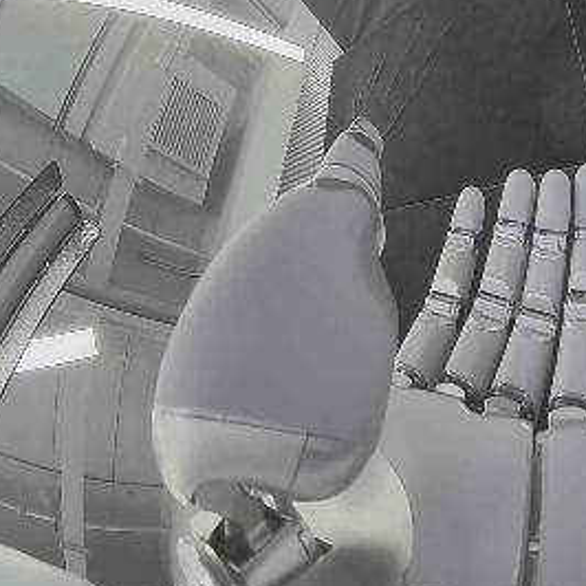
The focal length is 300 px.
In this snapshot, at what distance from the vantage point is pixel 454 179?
648mm

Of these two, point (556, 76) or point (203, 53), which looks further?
point (203, 53)

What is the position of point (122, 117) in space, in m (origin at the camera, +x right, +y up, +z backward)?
(-1.133, 0.801, -1.657)

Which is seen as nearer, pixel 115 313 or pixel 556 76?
pixel 556 76

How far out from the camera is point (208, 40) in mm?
1838

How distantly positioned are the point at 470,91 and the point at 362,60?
54.5 cm

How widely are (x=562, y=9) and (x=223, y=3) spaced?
7.238ft

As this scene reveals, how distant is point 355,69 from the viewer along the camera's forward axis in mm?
1031

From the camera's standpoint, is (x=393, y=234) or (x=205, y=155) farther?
(x=205, y=155)

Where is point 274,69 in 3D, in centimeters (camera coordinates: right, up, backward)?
(-19.4, 126.8, -192.8)

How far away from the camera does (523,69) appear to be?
1.591 ft

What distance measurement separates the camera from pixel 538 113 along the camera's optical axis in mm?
464

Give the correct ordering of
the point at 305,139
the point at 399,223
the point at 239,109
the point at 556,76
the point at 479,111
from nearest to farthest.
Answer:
the point at 556,76 < the point at 479,111 < the point at 399,223 < the point at 305,139 < the point at 239,109

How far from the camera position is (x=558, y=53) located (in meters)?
0.404

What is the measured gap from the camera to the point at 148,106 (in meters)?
1.627

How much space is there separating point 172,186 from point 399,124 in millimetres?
1569

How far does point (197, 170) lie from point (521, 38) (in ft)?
6.369

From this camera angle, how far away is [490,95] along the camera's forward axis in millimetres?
564

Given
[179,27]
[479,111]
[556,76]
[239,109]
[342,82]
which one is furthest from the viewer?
[239,109]

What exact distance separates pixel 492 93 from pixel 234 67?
6.470ft

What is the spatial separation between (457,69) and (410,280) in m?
0.511

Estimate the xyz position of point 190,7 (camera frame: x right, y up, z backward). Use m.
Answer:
(-0.590, 1.078, -1.199)

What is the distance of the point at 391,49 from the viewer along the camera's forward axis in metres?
0.877
